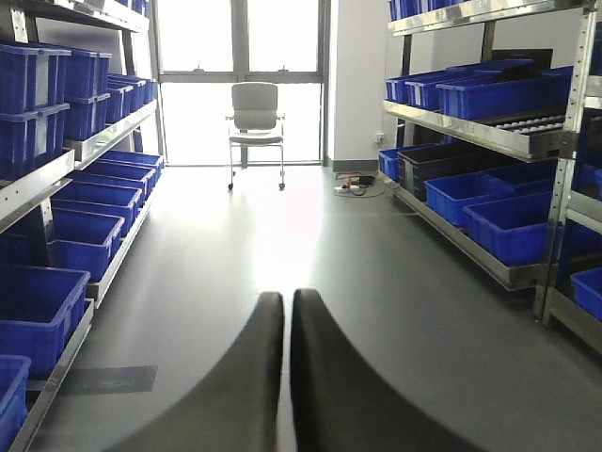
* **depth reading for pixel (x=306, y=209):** 3.37 m.
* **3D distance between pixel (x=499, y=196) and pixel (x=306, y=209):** 1.38 m.
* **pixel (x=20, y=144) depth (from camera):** 1.14 m.
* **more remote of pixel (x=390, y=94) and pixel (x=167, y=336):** Pixel (x=390, y=94).
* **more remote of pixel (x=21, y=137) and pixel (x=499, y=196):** Pixel (x=499, y=196).
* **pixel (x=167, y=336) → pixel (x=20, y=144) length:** 0.97 m.
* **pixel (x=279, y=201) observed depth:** 3.55 m.
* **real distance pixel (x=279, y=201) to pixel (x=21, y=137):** 2.49 m.
